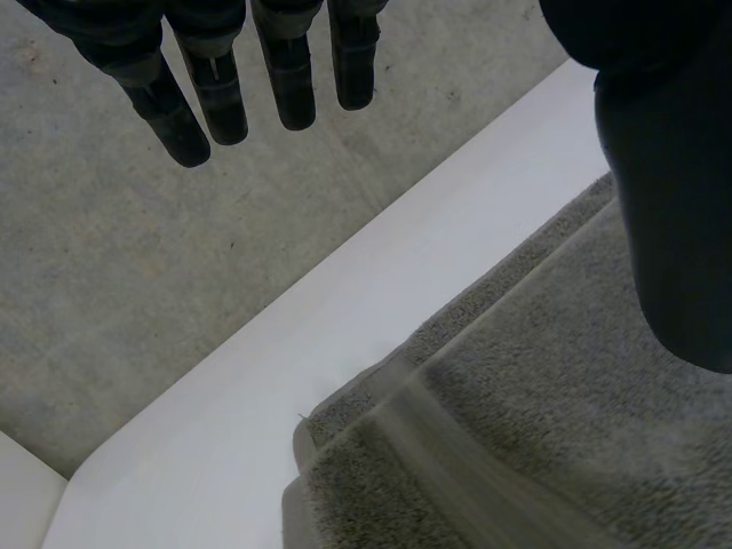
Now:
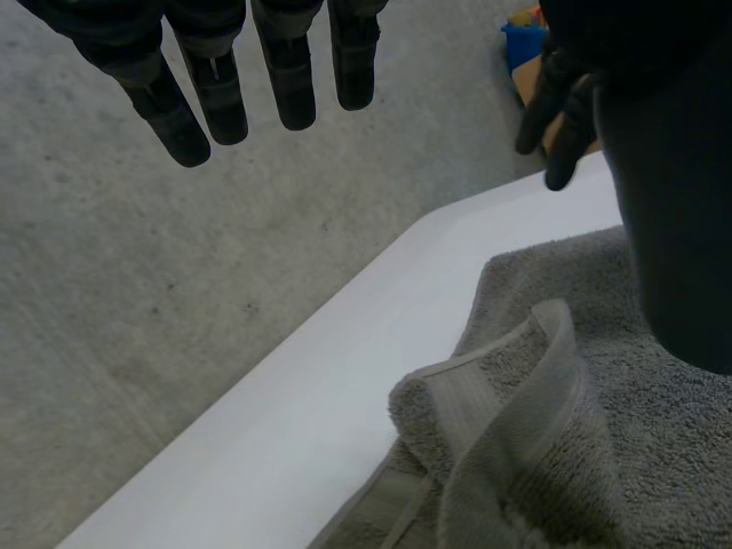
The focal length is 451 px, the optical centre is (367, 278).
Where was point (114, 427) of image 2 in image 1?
[346, 187]
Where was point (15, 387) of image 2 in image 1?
[279, 143]
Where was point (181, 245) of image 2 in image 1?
[396, 27]
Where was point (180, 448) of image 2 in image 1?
[400, 207]
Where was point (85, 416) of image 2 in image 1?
[326, 175]
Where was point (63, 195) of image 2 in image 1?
out of view
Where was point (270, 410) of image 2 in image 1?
[489, 170]
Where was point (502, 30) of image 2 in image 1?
out of view
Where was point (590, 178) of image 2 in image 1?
out of view
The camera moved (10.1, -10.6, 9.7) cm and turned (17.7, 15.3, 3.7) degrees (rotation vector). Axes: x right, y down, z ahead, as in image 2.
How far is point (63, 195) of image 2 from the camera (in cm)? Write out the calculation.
Match in image 1: out of view, so can't triangulate
Estimated depth ≈ 55.4 cm
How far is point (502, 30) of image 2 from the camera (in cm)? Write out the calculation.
Match in image 1: out of view, so can't triangulate
Estimated depth ≈ 124.6 cm
